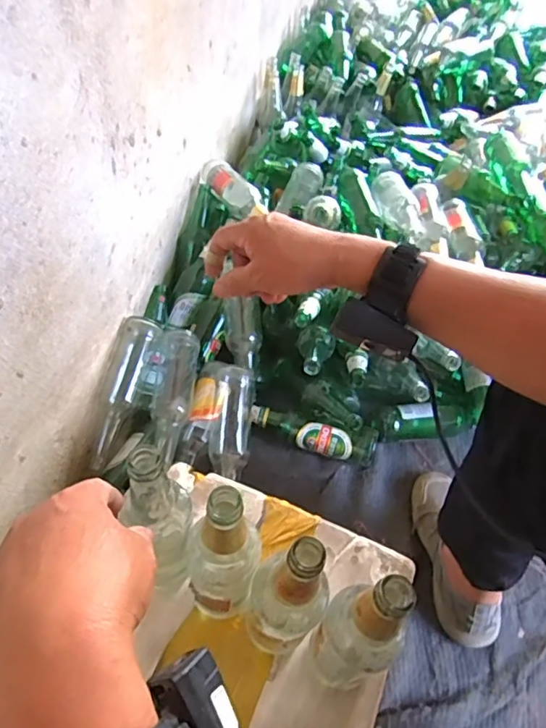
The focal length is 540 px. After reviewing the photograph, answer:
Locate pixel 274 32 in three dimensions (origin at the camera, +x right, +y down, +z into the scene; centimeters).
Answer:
(0.3, -87.9, 143.4)

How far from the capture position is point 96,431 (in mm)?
919

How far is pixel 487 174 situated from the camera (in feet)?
3.593

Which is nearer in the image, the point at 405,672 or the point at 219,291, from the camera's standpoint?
the point at 219,291

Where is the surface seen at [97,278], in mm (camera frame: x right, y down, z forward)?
(-263, -129, 810)

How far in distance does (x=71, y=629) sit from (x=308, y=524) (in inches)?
18.00

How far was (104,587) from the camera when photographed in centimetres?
24.4

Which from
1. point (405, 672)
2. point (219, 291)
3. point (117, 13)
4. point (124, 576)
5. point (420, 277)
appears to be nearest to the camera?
point (124, 576)

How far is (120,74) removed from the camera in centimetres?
72.8

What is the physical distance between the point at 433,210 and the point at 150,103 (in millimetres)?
544

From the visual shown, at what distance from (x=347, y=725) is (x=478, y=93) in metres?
1.679

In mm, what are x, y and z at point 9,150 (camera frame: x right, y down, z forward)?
(-270, -219, 554)

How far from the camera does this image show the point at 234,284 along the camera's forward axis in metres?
0.506

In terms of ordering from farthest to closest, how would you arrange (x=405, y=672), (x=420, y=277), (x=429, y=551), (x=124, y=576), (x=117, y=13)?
(x=429, y=551) → (x=405, y=672) → (x=117, y=13) → (x=420, y=277) → (x=124, y=576)

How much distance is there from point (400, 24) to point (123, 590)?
2033 mm

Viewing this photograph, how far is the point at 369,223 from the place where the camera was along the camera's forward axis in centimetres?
102.0

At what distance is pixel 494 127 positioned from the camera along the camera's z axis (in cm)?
135.5

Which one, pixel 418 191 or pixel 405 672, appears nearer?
pixel 405 672

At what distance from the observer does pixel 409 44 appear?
5.970 ft

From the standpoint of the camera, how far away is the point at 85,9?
0.618 m

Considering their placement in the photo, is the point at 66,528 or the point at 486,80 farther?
the point at 486,80

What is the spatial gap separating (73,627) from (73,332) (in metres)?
0.607

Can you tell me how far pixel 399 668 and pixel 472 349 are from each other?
56.3 centimetres
